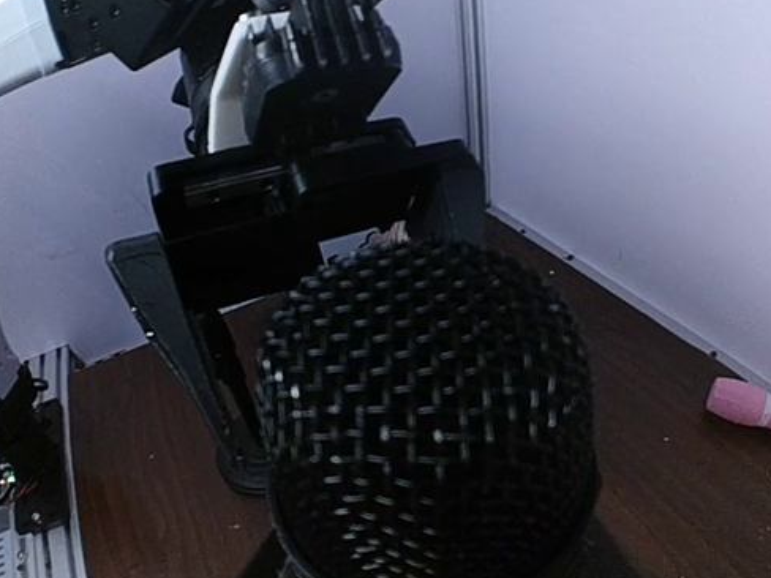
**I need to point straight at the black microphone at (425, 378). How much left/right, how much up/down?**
Just 0.2 cm to the left and 5.1 cm up.

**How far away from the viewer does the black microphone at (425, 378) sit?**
Estimated at 5.5 cm.

